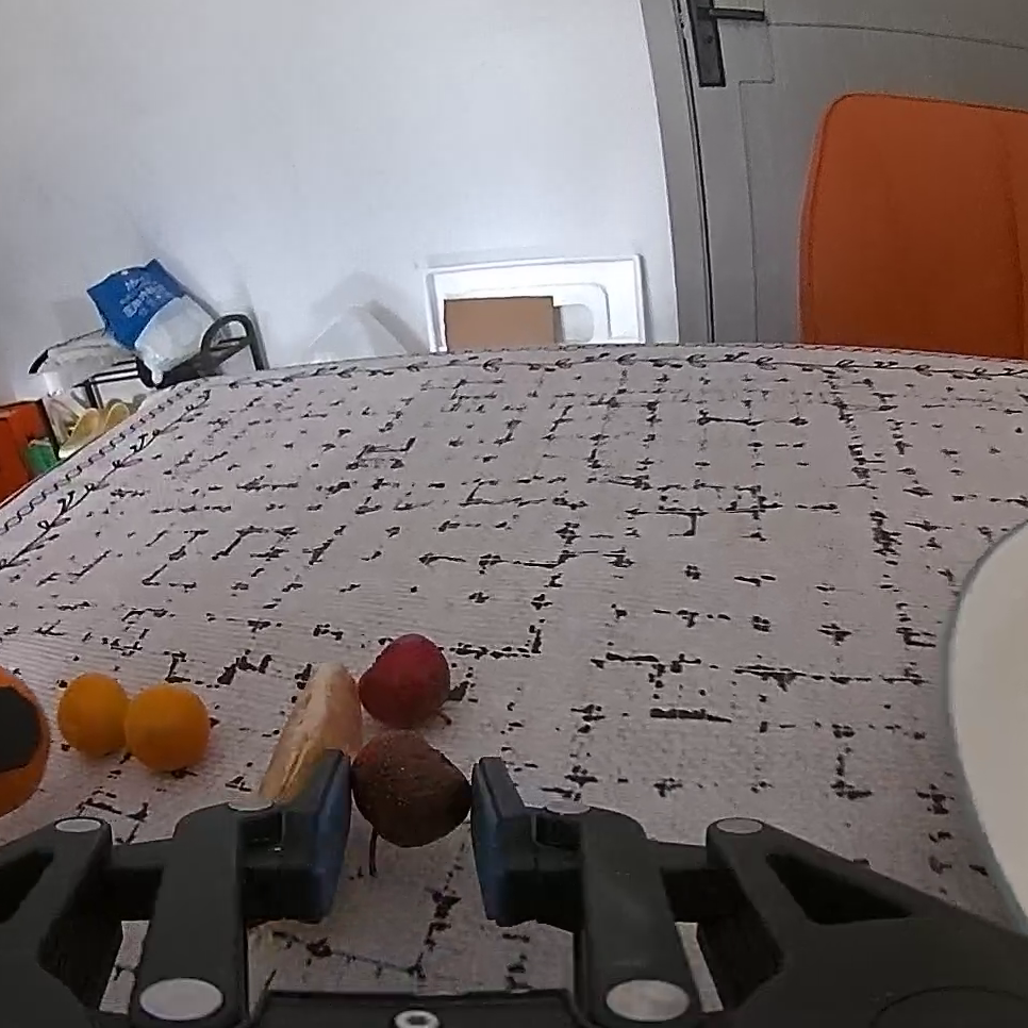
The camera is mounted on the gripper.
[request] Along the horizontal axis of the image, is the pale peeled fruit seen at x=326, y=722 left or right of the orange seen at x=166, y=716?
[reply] Right
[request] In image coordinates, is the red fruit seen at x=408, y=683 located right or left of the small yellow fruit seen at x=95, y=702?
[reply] Right
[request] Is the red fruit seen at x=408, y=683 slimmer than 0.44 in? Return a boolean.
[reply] False
